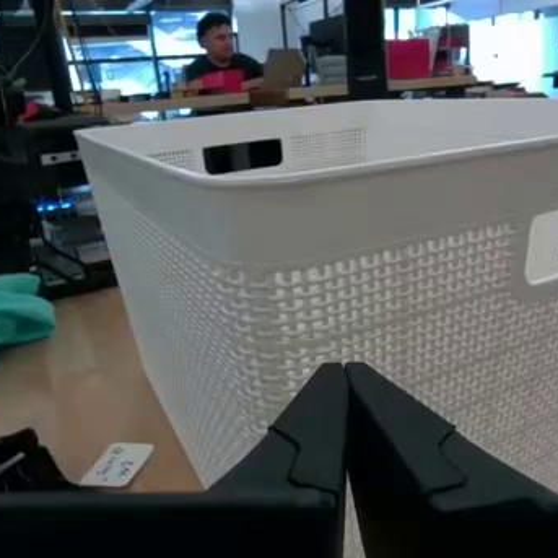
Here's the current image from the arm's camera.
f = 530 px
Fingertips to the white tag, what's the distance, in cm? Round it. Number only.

31

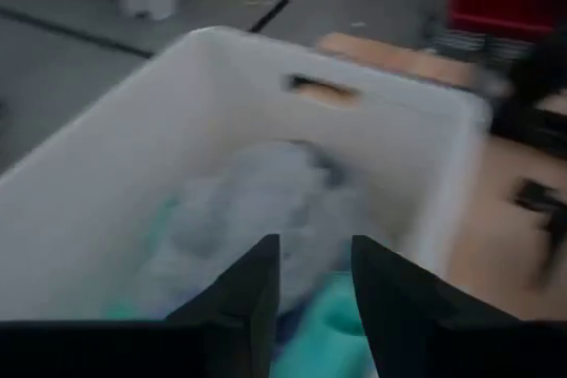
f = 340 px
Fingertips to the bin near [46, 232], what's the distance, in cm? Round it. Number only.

27

